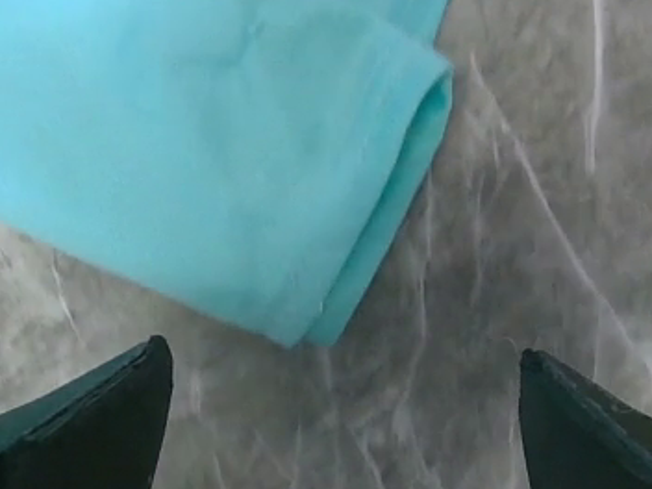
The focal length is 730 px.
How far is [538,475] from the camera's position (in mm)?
129

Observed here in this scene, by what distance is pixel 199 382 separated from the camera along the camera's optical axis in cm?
19.9

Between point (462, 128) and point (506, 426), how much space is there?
0.291ft

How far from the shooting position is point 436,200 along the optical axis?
0.667ft

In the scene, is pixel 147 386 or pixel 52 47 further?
pixel 52 47

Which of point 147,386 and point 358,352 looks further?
point 358,352

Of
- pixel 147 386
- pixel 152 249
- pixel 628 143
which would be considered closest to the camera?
pixel 147 386

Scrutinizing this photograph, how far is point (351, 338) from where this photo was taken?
8.01 inches

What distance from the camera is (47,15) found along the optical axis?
18.7cm

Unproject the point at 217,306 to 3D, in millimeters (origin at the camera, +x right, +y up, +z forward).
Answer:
(-27, -16, 186)

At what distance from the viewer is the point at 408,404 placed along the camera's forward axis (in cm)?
20.7

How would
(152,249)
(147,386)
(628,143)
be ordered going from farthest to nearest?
(628,143) → (152,249) → (147,386)

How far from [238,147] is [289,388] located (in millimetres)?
67

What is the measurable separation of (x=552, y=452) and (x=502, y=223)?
9.8 centimetres

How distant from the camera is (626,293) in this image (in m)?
0.213

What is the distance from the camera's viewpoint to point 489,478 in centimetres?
21.2

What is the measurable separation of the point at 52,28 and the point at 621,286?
17.2cm

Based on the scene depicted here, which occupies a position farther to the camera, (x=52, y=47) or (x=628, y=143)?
(x=628, y=143)

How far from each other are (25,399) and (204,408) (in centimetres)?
4.7

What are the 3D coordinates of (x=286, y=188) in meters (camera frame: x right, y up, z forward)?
(-0.010, 0.014, 0.190)

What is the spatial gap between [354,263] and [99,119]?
0.075 m

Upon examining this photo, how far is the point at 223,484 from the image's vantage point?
202 millimetres

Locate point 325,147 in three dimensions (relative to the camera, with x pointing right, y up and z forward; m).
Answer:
(0.000, 0.025, 0.190)
